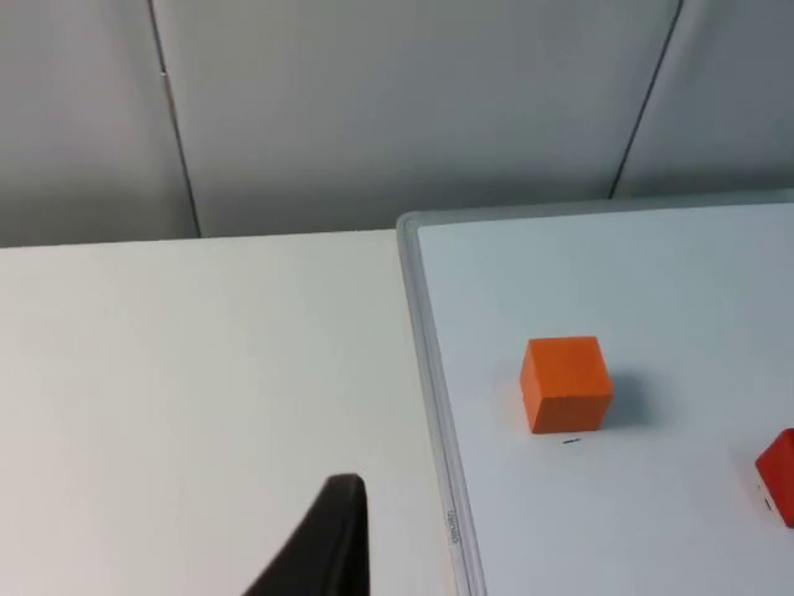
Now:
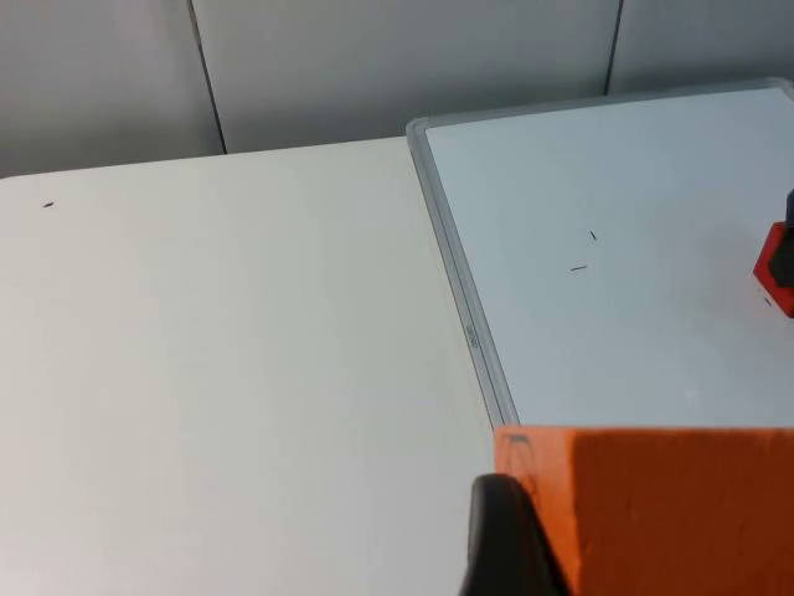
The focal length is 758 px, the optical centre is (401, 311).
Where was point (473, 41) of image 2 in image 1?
[478, 135]
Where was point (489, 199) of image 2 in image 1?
[482, 331]
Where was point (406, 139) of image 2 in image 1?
[396, 235]
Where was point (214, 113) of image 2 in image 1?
[186, 186]
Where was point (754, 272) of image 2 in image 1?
[757, 464]
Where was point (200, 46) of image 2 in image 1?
[173, 120]
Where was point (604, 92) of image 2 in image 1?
[610, 195]
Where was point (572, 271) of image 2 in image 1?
[565, 444]
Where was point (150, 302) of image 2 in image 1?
[99, 441]
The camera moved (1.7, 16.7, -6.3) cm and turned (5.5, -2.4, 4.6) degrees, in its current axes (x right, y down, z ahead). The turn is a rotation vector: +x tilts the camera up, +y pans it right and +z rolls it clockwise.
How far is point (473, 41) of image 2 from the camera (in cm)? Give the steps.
Match in image 1: (478, 135)
Lens distortion: small
Corrected for the turn = (478, 135) rotated by (-5.5, 2.4, -4.6) degrees = (497, 203)
Disparity in y = 203 − 41 = 162 px
Pixels from centre = 203 − 311 = -108 px
Depth = (focal length × move down − pixels from centre × move ahead) ÷ disparity = (758 × 16.7 − (-108) × (-6.3)) ÷ 162 = (12658.6 − 680.4) ÷ 162 = 11978.2 ÷ 162 = 73.9 cm
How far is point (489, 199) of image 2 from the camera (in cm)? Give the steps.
Match in image 1: (482, 331)
Lens distortion: small
Corrected for the turn = (482, 331) rotated by (-5.5, 2.4, -4.6) degrees = (519, 397)
Disparity in y = 397 − 199 = 198 px
Pixels from centre = 397 − 311 = 86 px
Depth = (focal length × move down − pixels from centre × move ahead) ÷ disparity = (758 × 16.7 − 86 × (-6.3)) ÷ 198 = (12658.6 − (-541.8)) ÷ 198 = 13200.4 ÷ 198 = 66.7 cm
